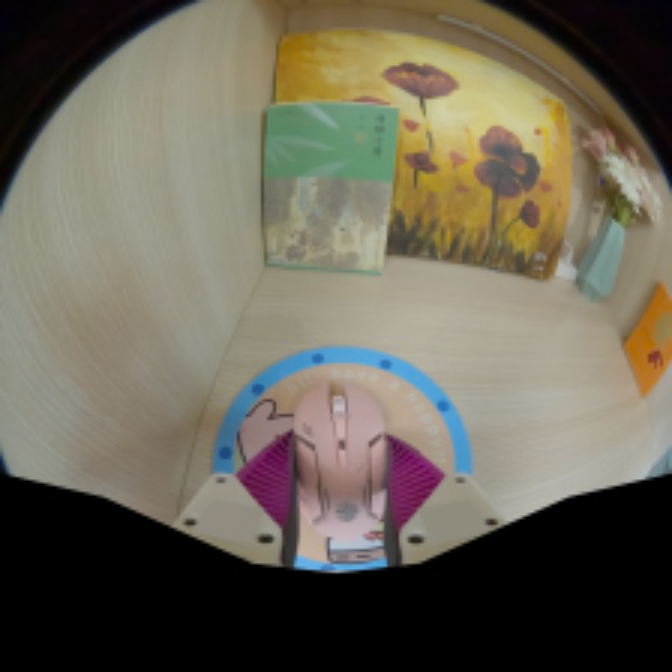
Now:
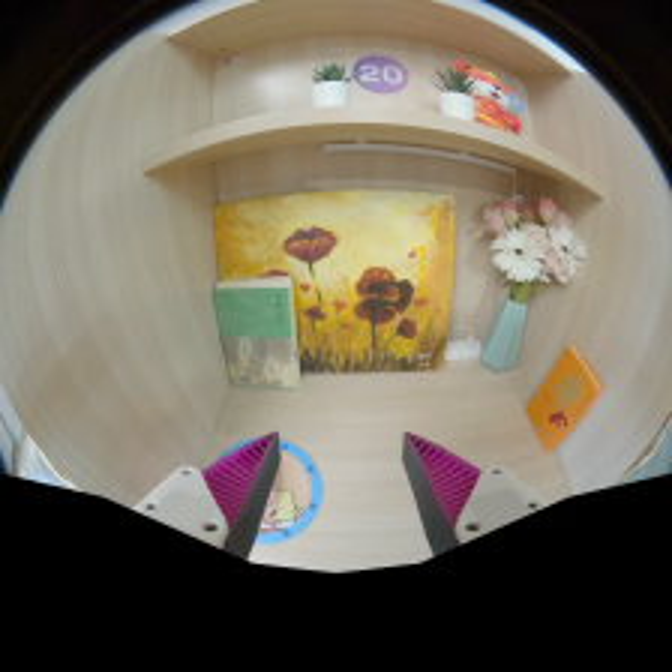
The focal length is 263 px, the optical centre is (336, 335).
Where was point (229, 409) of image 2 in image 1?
[264, 301]
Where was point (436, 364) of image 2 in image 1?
[549, 272]
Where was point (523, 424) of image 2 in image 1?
[624, 361]
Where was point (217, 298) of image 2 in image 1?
[269, 122]
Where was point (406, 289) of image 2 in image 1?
[532, 165]
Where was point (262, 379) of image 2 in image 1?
[325, 252]
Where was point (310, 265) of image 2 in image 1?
[421, 101]
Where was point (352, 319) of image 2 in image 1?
[471, 181]
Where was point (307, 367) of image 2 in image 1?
[396, 244]
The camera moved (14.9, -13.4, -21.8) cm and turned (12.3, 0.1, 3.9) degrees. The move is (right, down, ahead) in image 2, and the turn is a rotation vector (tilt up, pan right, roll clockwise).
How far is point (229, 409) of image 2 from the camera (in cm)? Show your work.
In image 1: (264, 301)
Lens distortion: too large to triangulate
Depth ~ 53.9 cm
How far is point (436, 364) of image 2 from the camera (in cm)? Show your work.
In image 1: (549, 272)
Lens distortion: too large to triangulate
Depth ~ 58.5 cm
